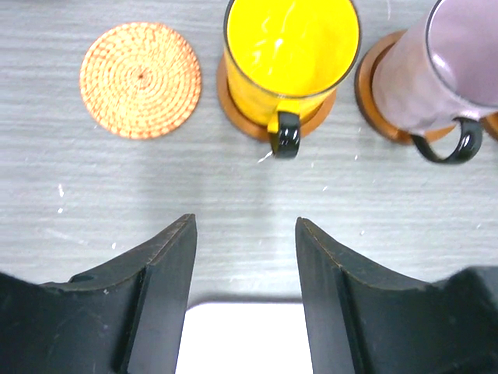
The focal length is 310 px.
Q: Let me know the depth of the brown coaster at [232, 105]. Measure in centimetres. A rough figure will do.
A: approx. 27 cm
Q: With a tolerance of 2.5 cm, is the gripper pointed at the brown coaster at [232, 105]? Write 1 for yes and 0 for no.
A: 0
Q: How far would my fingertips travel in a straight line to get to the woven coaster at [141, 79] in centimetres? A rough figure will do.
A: approx. 19 cm
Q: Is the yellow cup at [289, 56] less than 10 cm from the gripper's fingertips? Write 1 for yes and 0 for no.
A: 0
